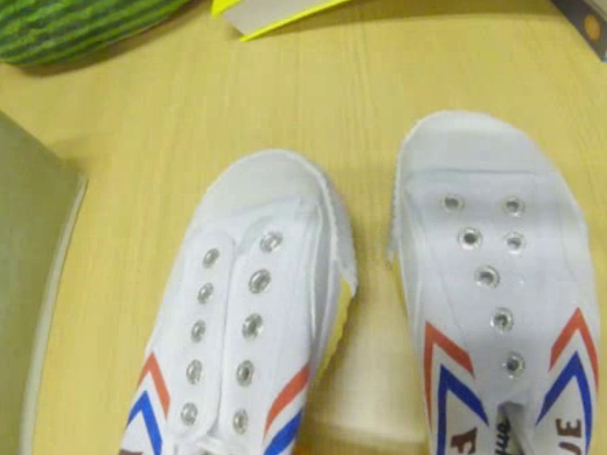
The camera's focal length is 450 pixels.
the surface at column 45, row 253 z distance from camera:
25.1 centimetres
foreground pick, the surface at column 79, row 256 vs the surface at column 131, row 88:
the surface at column 79, row 256
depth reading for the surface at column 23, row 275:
23.6 centimetres
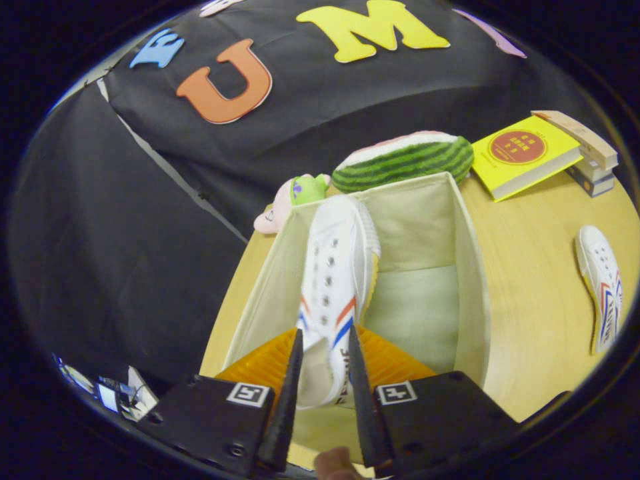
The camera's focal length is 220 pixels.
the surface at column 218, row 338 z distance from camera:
38.4 centimetres
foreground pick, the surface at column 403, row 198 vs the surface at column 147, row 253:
the surface at column 403, row 198
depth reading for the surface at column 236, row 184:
73.2 centimetres
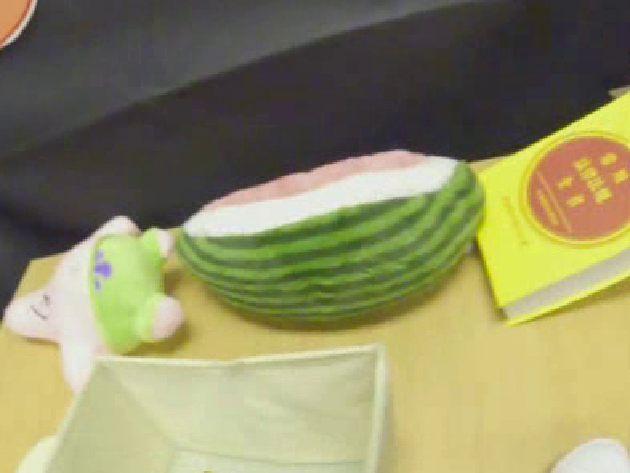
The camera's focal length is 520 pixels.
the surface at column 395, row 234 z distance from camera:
43.8 centimetres
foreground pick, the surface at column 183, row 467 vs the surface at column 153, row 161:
the surface at column 183, row 467
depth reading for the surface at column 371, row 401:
32.1 centimetres
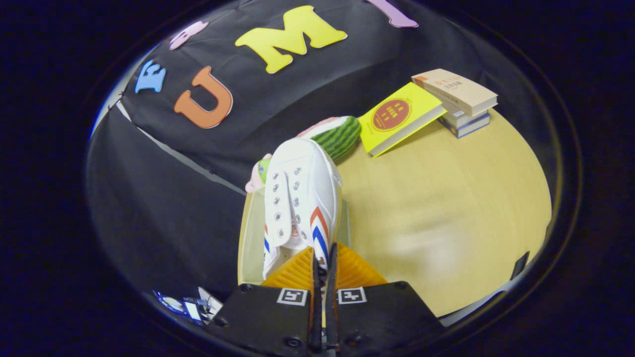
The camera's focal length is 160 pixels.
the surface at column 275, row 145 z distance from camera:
74.5 centimetres
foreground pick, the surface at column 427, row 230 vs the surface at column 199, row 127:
the surface at column 427, row 230
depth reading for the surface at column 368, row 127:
47.2 centimetres
